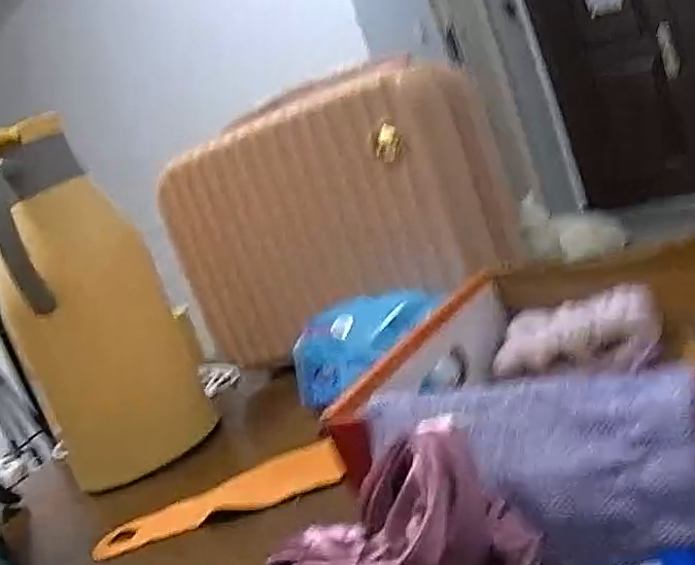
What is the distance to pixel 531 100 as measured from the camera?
14.440 ft

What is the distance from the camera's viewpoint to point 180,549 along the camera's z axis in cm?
43.4

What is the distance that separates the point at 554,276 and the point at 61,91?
3593 millimetres

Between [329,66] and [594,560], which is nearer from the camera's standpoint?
[594,560]

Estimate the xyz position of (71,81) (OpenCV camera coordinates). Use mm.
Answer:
(-1362, -1028, 3519)

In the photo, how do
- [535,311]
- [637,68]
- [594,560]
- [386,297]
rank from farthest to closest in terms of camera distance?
1. [637,68]
2. [386,297]
3. [535,311]
4. [594,560]

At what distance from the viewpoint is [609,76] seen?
440.8 centimetres

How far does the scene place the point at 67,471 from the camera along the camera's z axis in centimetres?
70.1

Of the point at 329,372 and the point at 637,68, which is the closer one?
the point at 329,372

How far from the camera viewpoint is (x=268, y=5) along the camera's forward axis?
292.6 cm

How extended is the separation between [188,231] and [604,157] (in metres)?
4.265

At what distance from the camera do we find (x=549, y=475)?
9.73 inches

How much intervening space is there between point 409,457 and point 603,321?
0.238 m

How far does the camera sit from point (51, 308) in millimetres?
558

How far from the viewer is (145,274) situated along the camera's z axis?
2.026ft

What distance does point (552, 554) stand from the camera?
24.3 cm

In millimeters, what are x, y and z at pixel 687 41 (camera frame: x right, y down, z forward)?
(1924, -1533, 4118)

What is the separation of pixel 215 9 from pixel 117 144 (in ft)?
2.705

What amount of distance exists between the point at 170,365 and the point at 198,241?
14.5 cm

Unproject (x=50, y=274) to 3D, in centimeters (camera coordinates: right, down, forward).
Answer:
(-22.7, -1.5, 55.8)

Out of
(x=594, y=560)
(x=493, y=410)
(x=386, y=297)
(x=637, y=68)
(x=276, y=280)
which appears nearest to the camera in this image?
(x=594, y=560)

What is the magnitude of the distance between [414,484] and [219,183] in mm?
503

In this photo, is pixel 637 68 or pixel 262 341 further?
pixel 637 68
